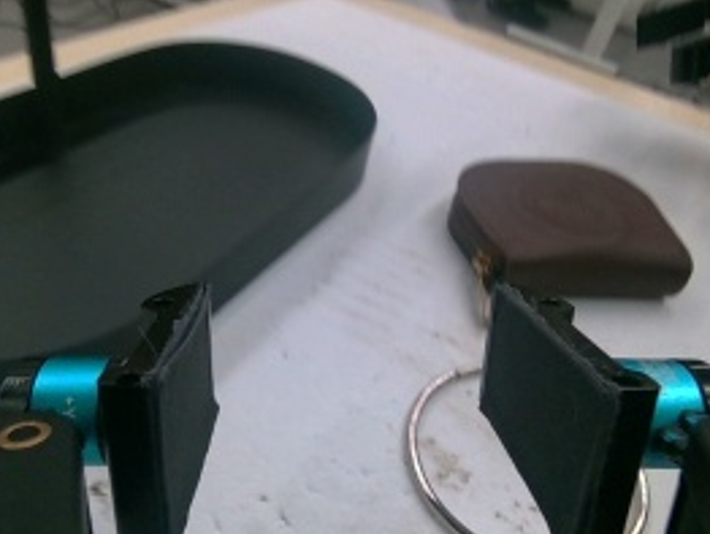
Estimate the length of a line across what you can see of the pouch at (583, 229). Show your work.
True size ≈ 10.8 cm
Opposite edges: (451, 229), (673, 229)
Size in pixels = 673 - 451 = 222 px
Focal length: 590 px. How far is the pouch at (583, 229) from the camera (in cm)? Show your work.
Distance from the camera = focal length * true size / size in pixels = 590 * 10.8 / 222 = 28.7 cm
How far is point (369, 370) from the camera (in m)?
0.23
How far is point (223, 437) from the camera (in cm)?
20.3
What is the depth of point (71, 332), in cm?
22.5
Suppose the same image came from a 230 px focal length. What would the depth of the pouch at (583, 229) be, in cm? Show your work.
Distance from the camera = focal length * true size / size in pixels = 230 * 10.8 / 222 = 11.2 cm
